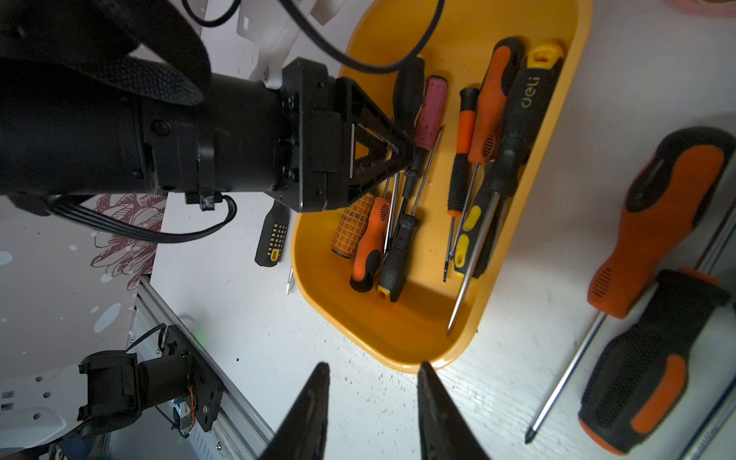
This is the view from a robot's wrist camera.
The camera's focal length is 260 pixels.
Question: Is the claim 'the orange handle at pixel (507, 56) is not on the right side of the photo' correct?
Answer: No.

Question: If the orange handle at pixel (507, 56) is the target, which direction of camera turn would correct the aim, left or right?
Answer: Right.

